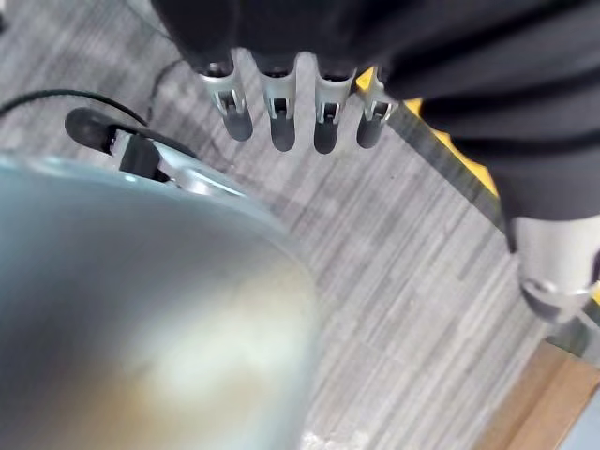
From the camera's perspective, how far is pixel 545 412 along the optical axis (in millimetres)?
875

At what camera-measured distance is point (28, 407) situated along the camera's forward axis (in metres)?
0.10

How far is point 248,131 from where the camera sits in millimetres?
159

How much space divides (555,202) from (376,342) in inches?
28.22

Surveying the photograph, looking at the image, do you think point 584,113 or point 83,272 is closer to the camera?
point 584,113

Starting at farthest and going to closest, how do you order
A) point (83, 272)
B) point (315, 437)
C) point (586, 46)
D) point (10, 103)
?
point (315, 437) → point (10, 103) → point (83, 272) → point (586, 46)

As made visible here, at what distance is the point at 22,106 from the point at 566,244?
73.0 centimetres

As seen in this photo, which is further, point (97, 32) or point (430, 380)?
point (430, 380)

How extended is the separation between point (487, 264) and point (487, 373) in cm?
34.6

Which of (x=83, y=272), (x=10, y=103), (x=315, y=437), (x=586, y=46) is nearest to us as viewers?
(x=586, y=46)

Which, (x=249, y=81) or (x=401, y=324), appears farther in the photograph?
(x=401, y=324)

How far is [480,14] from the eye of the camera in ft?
0.21

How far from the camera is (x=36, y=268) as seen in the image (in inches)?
4.71

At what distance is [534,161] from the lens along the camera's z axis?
9.0cm

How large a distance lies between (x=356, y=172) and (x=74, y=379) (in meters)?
0.63

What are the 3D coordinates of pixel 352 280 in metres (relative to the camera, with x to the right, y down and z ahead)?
(0.108, 0.093, 0.706)

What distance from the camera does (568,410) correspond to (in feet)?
2.74

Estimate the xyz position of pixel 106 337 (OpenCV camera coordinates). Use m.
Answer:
(-0.089, 0.042, 0.130)

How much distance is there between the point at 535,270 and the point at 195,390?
0.573 feet

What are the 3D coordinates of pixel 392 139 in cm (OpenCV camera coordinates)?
(19.8, -24.0, 68.4)

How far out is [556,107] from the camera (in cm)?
7.4

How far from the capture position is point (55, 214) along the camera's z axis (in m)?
0.13

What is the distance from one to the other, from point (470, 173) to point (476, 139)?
777 millimetres
